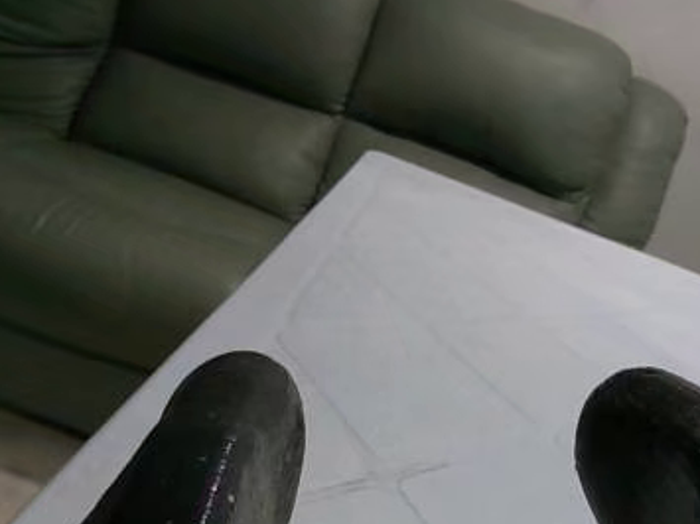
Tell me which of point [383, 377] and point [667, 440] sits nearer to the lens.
point [667, 440]
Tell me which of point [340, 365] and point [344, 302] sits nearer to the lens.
point [340, 365]
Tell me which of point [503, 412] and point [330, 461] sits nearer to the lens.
point [330, 461]
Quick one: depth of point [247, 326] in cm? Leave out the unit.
38
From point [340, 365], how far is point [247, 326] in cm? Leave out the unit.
5
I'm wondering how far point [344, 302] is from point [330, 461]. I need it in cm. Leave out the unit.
17
